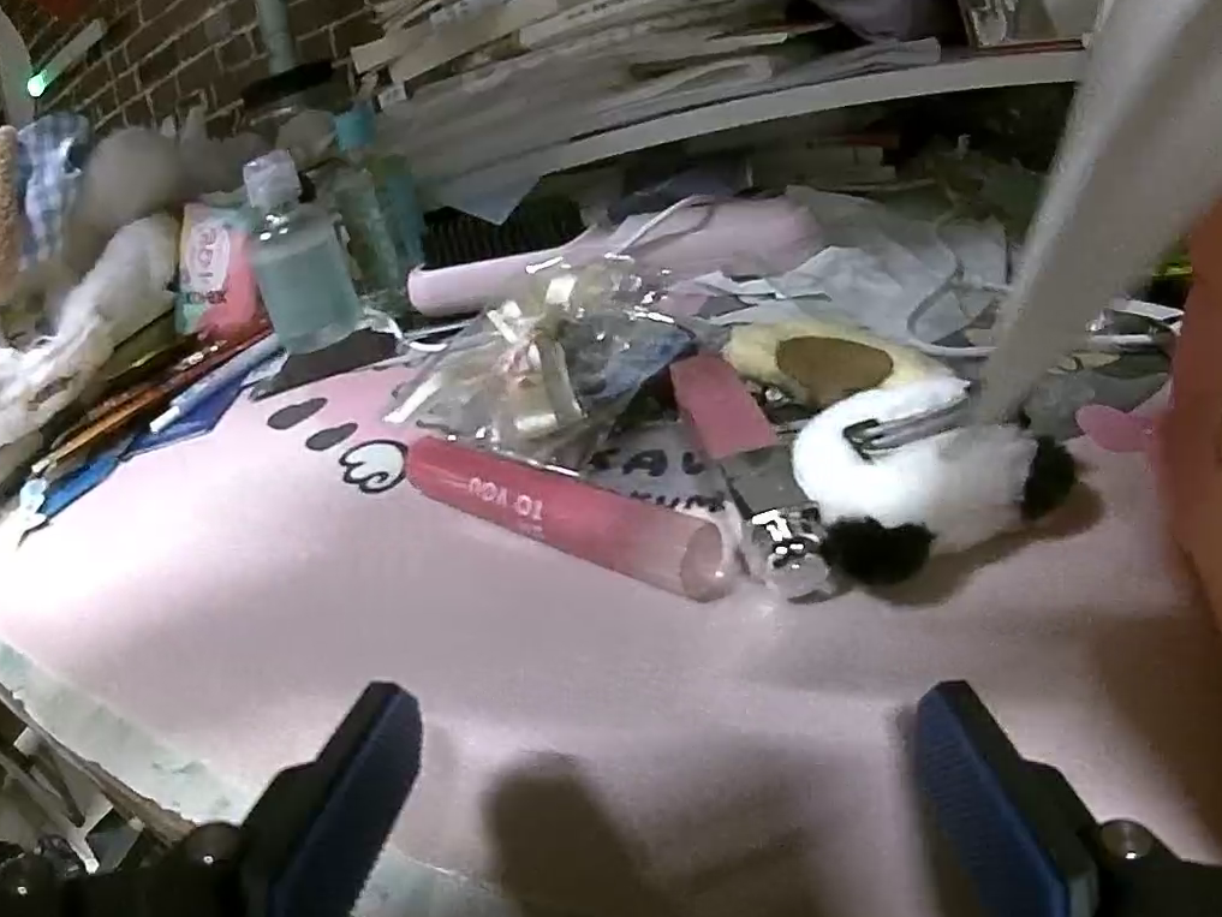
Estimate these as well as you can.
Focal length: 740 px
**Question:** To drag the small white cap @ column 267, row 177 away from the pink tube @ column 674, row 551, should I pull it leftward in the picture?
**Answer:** yes

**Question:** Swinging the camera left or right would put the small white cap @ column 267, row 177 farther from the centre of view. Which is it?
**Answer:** right

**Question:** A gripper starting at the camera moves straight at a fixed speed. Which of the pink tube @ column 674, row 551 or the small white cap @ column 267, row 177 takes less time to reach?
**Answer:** the pink tube

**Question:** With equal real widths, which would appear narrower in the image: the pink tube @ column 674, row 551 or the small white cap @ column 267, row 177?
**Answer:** the small white cap

